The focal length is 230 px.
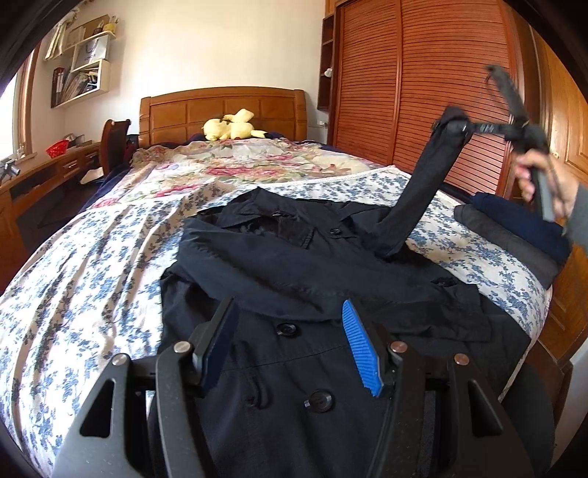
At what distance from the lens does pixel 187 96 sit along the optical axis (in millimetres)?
1408

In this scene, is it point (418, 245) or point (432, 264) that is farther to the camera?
point (418, 245)

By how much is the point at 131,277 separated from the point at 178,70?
1923mm

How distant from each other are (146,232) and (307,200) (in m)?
0.41

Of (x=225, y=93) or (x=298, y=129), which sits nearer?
(x=225, y=93)

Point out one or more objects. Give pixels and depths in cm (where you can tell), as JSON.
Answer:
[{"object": "slatted wardrobe", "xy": [404, 74], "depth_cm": 85.4}, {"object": "wooden headboard", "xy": [221, 110], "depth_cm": 154.9}, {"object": "large black coat", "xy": [294, 257], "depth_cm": 36.0}, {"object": "pink-flowered quilt", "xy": [228, 166], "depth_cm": 108.6}, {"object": "desk", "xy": [37, 177]}, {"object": "yellow plush toy", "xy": [230, 127], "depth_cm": 149.6}]

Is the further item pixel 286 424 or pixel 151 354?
pixel 151 354

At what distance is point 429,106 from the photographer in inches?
31.43

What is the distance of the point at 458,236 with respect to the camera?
48.8 cm

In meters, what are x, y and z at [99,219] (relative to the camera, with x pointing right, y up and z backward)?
(-0.603, 0.079, -0.509)

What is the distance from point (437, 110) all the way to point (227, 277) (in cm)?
112.7

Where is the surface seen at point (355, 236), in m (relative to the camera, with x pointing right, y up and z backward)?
(0.131, 0.016, -0.457)

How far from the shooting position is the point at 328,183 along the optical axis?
804 millimetres

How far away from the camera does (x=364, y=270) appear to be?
35.1 centimetres

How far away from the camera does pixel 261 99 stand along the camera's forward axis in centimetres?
163.7

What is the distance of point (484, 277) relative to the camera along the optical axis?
0.34 m

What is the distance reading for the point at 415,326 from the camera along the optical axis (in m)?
0.23

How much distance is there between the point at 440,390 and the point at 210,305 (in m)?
0.27
